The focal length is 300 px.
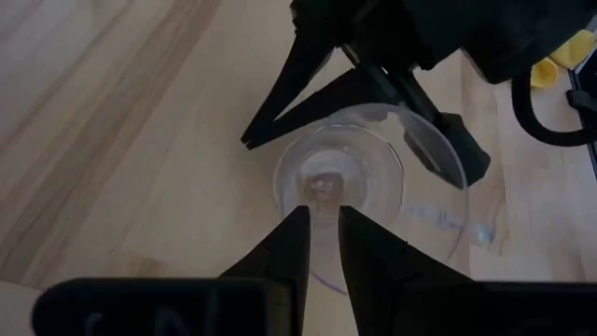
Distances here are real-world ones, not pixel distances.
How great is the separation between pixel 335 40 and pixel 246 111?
0.291 feet

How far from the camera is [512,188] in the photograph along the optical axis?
0.951 ft

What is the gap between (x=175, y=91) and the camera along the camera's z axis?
19.6 cm

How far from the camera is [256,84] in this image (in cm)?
22.2

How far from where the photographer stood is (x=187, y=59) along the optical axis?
0.681 feet

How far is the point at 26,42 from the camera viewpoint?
17.2 cm

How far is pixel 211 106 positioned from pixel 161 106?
0.03 m

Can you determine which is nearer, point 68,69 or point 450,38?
point 450,38

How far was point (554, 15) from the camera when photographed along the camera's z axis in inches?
3.41

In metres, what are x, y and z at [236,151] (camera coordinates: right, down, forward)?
(-0.042, -0.013, 0.197)

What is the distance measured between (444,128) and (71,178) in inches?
7.59

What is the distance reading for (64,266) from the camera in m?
0.14

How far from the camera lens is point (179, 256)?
16.2 centimetres

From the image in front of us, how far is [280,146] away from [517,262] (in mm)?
226

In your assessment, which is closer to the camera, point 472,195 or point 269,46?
point 269,46

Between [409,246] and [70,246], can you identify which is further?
[70,246]

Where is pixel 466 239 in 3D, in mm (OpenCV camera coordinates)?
(135, 55, 243)

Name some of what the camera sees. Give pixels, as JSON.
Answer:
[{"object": "glass", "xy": [340, 188]}]
